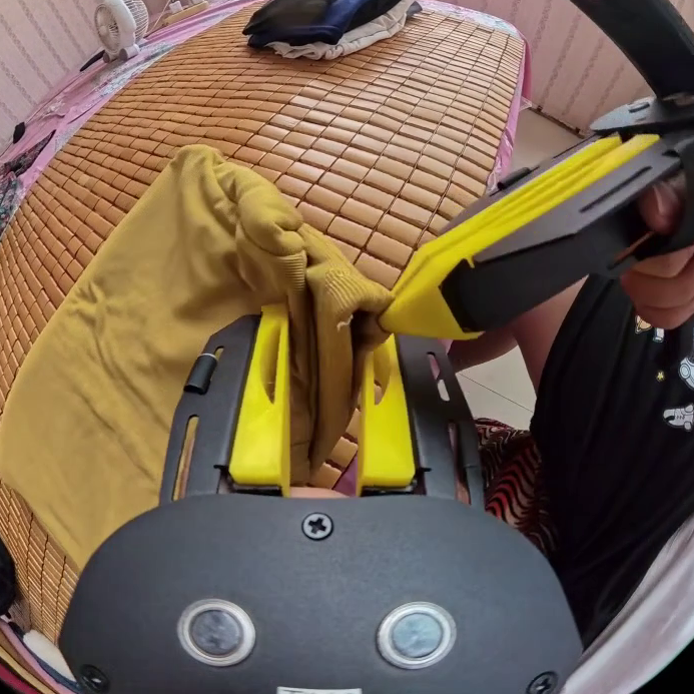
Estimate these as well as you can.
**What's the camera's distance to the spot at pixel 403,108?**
That's 0.275m.

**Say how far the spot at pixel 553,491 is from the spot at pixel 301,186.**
They're about 0.401m apart.

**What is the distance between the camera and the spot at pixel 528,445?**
The camera is 0.312m from the spot at pixel 528,445.

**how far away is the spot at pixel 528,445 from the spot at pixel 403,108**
Around 0.462m.

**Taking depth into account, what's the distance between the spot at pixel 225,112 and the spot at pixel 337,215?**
My estimate is 0.271m.

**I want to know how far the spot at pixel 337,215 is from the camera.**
Roughly 0.248m from the viewpoint.

